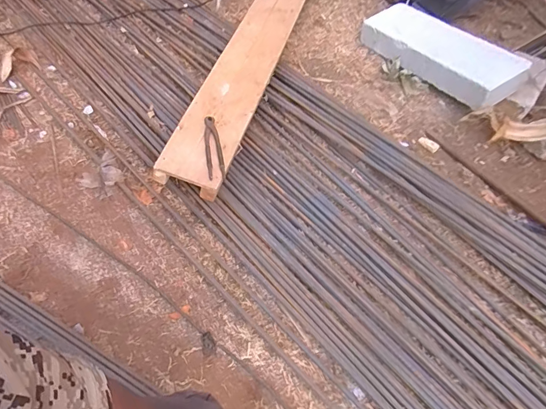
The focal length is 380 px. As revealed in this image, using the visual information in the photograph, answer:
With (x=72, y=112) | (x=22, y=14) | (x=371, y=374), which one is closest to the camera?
(x=371, y=374)

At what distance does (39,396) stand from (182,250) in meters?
0.79

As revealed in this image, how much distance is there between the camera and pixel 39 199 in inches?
39.25

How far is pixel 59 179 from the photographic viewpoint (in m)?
1.06

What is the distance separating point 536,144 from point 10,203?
1.68 m

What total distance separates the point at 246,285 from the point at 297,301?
0.13m

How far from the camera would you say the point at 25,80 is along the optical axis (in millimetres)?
1246

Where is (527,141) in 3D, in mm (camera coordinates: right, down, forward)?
(841, -211, 1444)

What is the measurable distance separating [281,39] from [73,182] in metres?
0.93

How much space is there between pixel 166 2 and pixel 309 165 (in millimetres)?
1056

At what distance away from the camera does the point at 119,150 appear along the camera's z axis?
3.830ft

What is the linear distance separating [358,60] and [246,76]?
64.4 centimetres

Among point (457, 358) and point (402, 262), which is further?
point (402, 262)

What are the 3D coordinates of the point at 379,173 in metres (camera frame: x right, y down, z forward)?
(0.328, -0.099, 1.284)

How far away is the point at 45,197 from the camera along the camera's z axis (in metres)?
1.01

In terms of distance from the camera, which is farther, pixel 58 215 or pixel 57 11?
pixel 57 11

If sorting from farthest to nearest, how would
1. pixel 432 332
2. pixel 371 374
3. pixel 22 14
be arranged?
pixel 22 14 > pixel 432 332 > pixel 371 374

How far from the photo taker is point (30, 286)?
0.85 meters

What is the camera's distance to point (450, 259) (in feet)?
3.80

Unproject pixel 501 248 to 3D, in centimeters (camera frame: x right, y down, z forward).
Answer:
(62.8, 12.7, 117.4)

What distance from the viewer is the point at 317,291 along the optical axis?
3.272ft

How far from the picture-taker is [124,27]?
1.49m

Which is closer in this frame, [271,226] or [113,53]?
[271,226]
